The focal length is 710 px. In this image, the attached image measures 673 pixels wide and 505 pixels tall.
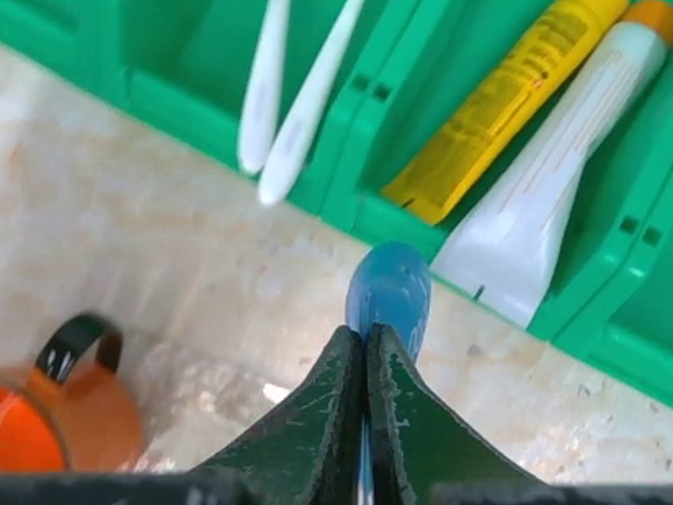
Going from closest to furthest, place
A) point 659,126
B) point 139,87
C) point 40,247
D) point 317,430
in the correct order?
point 317,430 → point 659,126 → point 139,87 → point 40,247

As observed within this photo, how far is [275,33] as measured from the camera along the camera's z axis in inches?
12.90

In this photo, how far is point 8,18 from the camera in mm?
333

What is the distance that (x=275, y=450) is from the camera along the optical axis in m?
0.083

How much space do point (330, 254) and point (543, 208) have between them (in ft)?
0.370

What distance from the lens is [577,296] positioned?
290 millimetres

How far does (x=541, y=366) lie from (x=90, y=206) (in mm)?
246

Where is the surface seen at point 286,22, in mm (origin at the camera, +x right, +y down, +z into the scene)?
(-23, -108, 332)

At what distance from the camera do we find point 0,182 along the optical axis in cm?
38.2

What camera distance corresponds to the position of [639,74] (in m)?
0.311

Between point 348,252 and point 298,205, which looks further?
point 348,252

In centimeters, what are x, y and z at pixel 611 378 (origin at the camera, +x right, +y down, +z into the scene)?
(12.8, 5.8, 31.9)

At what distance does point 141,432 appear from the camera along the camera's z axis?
366 mm

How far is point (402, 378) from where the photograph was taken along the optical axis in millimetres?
110

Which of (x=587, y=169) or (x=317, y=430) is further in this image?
(x=587, y=169)

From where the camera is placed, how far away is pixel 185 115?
0.329m

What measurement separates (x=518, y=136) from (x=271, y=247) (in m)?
0.136

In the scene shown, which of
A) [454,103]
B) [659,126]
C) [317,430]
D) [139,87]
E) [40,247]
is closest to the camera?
[317,430]

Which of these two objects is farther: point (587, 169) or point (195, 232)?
point (195, 232)

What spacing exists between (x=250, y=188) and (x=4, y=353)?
6.08 inches

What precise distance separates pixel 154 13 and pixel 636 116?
0.227 m

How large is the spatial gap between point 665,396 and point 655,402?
3.7 cm

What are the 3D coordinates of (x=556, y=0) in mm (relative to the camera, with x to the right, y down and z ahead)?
(105, -120, 329)
